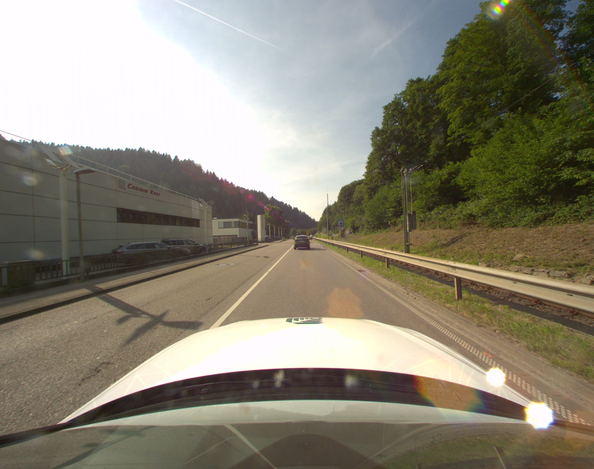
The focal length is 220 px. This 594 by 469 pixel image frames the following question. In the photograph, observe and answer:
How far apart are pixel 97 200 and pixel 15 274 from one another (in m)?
14.2

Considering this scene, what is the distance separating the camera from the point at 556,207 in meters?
12.8

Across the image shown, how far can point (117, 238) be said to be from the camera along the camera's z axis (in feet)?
61.7

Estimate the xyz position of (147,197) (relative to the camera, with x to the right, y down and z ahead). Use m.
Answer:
(-15.72, -3.56, 22.81)

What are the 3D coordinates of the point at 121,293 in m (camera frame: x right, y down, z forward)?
(-4.90, 1.63, 6.07)

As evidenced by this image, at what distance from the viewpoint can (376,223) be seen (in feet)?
137

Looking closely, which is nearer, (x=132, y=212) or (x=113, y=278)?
(x=113, y=278)

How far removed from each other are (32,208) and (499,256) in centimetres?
2634

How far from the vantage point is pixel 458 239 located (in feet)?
57.8

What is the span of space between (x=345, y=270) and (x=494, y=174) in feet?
52.7

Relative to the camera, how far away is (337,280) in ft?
24.2

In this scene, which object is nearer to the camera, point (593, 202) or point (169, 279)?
point (169, 279)

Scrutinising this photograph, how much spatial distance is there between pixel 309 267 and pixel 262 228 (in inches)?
1578

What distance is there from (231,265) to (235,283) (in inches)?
183

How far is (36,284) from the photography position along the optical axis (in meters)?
6.47

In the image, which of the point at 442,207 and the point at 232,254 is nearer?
the point at 232,254

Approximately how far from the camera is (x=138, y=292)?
6076 mm

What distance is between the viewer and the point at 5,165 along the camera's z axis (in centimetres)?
1163

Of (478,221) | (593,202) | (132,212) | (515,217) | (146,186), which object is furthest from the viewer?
(146,186)

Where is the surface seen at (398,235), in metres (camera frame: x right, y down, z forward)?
(12.99, 0.35, 29.55)

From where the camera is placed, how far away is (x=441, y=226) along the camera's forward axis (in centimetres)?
2329

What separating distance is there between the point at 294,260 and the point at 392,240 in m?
20.6

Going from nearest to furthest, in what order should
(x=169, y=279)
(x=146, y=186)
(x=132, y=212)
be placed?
(x=169, y=279)
(x=132, y=212)
(x=146, y=186)
